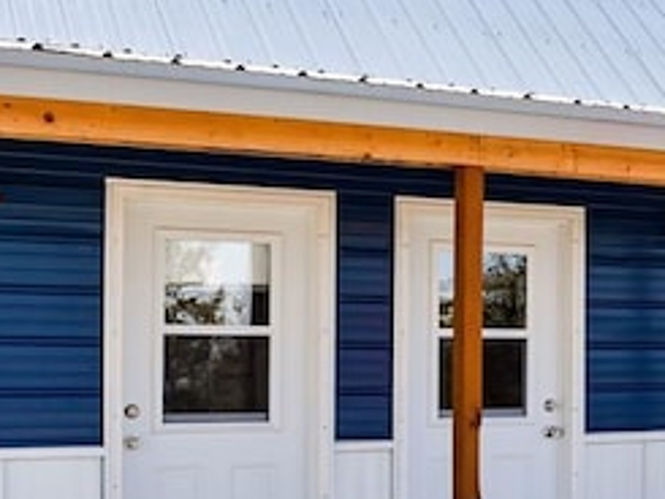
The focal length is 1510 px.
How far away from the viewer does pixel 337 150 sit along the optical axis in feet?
16.9

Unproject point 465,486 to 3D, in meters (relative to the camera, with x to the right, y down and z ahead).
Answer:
(0.48, 0.85, 5.40)

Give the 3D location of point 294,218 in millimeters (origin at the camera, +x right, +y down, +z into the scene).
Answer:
(-155, -131, 6411)

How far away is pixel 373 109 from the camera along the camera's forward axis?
5061 mm

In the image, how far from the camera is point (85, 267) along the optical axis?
19.7 ft

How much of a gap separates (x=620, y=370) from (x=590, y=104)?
2.05 m

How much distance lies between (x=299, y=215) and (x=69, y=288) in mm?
1020

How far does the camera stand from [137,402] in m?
6.15

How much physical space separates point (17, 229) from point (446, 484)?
214 cm

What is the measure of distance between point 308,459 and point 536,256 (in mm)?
1431

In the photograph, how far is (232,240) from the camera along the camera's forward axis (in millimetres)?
6328

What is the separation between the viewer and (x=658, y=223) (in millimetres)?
7119

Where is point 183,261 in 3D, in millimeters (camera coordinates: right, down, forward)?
(-600, 49, 6261)

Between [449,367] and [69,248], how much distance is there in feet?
5.75

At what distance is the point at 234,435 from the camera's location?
6.31 m

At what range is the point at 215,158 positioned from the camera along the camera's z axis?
20.4 ft

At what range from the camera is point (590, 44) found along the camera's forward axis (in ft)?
24.0

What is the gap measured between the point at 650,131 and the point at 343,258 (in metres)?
1.52
